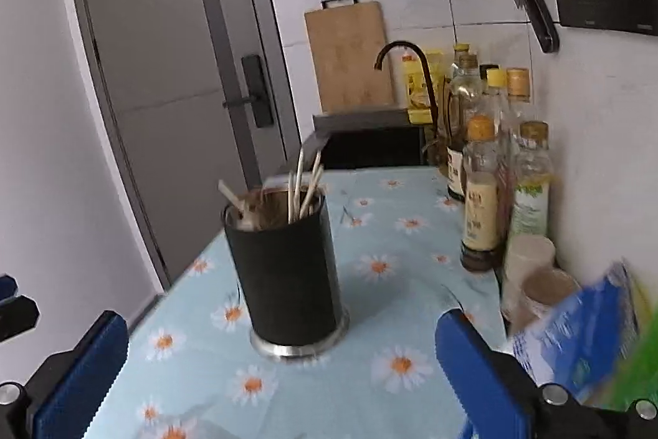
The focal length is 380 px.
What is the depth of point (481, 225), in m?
0.43
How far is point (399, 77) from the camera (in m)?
1.18
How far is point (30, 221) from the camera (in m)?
1.34
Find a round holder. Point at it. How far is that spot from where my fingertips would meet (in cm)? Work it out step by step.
Where the fingertips would meet: at (282, 315), depth ≈ 12.9 cm
Round holder: at (285, 267), depth ≈ 35.3 cm
Ahead = object depth - fingertip depth = 35.3 - 12.9 = 22.4 cm
Right of the fingertips ≈ 0.4 cm
Down from the fingertips ≈ 1.7 cm
Straight-line distance = √(ahead² + right² + down²) = √(22.4² + 0.4² + 1.7²) = 22.5 cm
